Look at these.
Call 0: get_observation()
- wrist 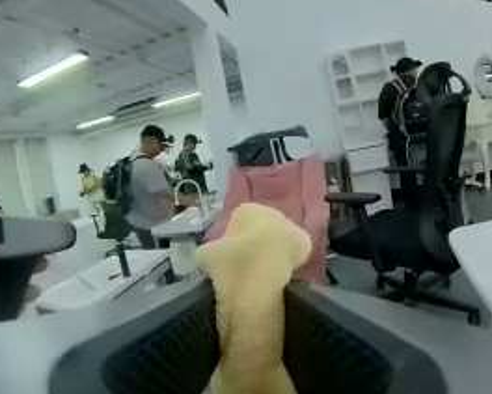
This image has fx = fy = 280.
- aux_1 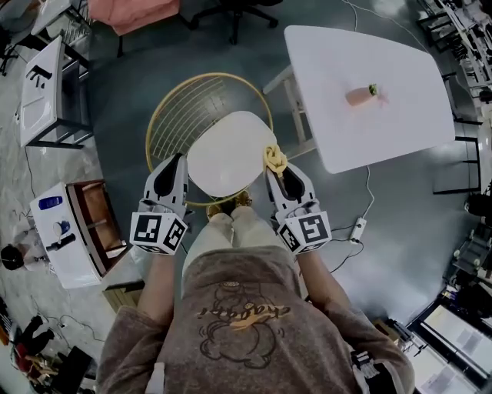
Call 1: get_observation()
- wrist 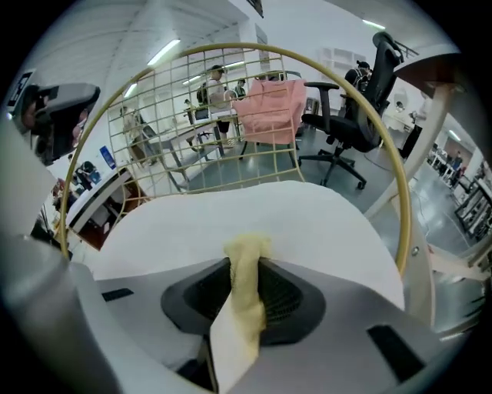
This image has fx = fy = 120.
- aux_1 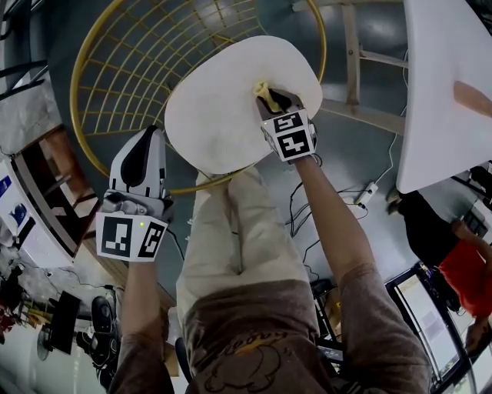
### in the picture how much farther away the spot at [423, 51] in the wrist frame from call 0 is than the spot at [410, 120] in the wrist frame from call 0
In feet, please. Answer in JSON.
{"result_ft": 2.0}

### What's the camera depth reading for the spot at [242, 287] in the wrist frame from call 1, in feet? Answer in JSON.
{"result_ft": 0.3}

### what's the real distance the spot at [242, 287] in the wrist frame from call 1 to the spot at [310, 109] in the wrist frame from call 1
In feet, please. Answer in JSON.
{"result_ft": 9.5}

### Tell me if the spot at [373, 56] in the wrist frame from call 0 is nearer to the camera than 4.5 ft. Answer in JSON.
{"result": false}

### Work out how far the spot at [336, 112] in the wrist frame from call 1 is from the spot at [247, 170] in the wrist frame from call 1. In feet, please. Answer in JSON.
{"result_ft": 7.6}

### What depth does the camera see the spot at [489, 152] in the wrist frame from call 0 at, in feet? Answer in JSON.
{"result_ft": 9.5}

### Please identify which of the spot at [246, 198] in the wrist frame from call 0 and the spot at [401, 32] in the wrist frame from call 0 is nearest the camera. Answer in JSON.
{"result": "spot at [246, 198] in the wrist frame from call 0"}

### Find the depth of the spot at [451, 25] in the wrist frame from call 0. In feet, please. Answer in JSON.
{"result_ft": 8.7}

